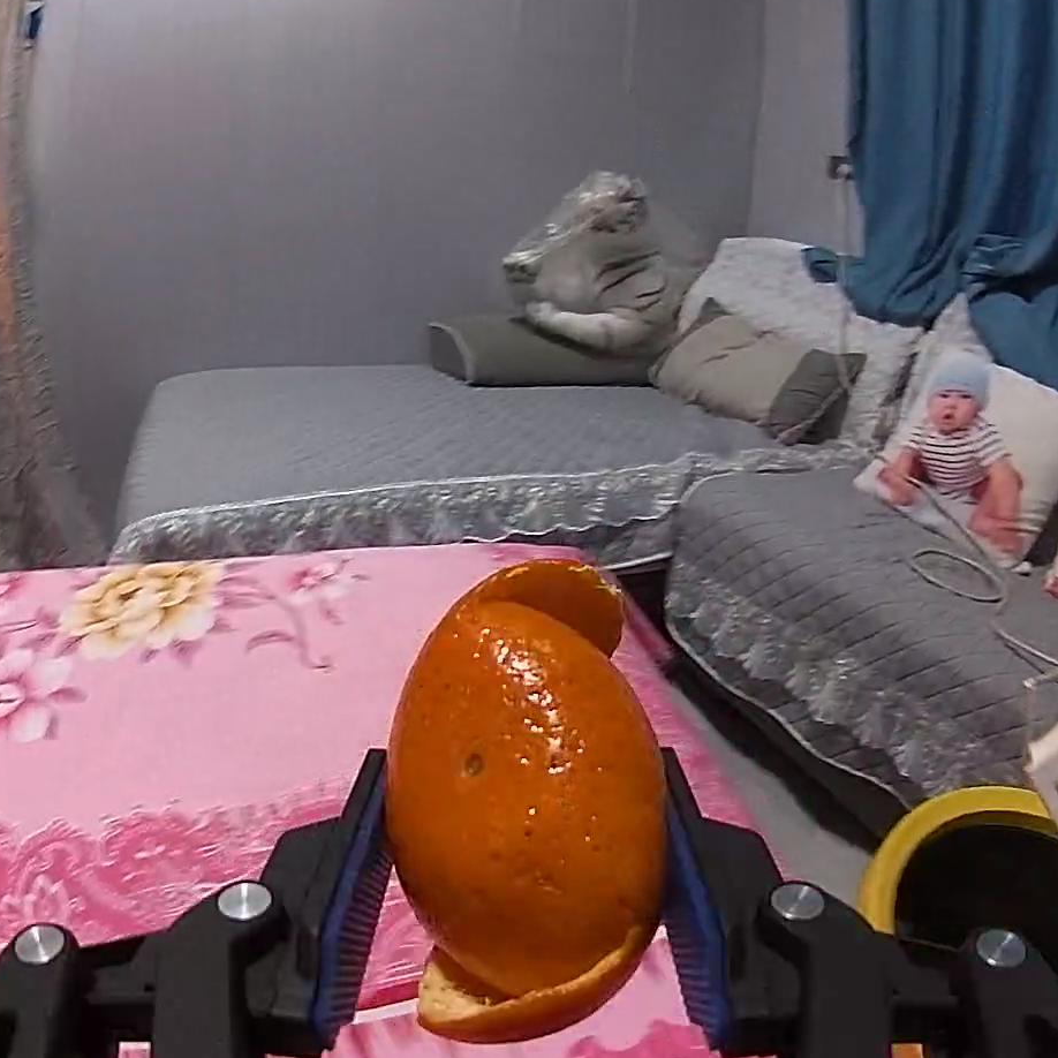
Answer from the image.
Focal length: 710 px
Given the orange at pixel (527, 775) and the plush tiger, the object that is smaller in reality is the orange.
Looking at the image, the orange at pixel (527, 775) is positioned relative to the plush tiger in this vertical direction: down.
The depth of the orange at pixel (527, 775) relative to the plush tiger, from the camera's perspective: closer.
